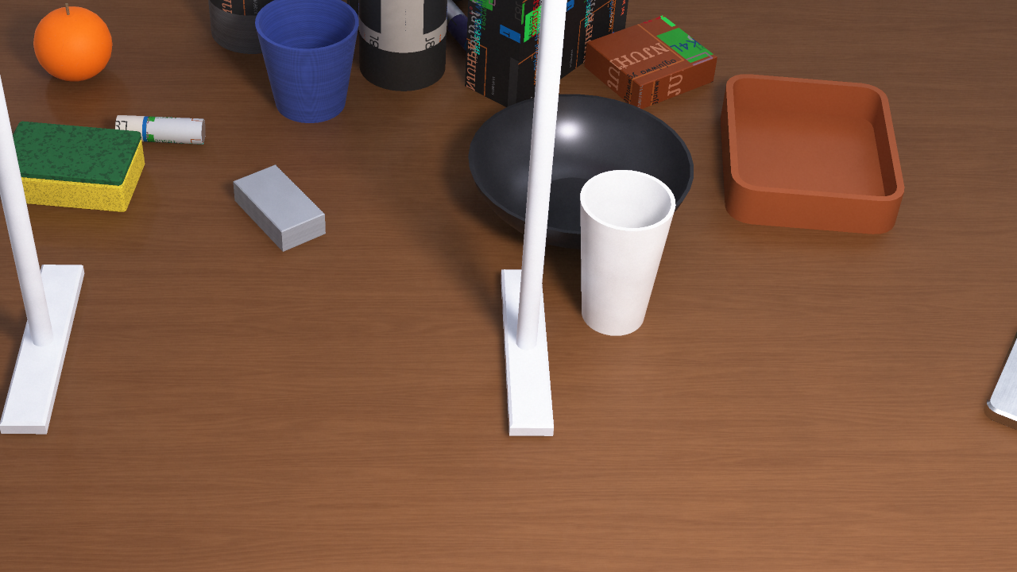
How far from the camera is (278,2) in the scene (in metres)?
1.31

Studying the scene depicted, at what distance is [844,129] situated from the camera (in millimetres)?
1350

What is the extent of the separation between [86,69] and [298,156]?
0.20 m

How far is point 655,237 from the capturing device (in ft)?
3.56

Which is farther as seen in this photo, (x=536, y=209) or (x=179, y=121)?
(x=179, y=121)

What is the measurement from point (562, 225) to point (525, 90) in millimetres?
164

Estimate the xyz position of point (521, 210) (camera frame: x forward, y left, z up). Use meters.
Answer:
(1.246, -0.010, 0.060)

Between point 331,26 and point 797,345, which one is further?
point 331,26

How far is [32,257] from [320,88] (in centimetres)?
32.8

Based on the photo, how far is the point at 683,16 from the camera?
1.47 metres

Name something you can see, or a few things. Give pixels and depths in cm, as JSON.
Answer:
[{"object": "sponge", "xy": [78, 165], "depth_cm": 121.4}, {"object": "battery", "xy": [164, 129], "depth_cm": 127.9}]

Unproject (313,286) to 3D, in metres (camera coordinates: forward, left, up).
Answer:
(1.176, 0.146, 0.000)

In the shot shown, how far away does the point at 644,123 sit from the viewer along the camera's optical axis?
1276 mm

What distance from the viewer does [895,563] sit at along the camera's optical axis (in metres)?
1.01

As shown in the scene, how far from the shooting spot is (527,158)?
1281 millimetres

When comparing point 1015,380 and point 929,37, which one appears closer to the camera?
point 1015,380

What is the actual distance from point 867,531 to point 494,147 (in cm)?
43.3

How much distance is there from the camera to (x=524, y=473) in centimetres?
105.3
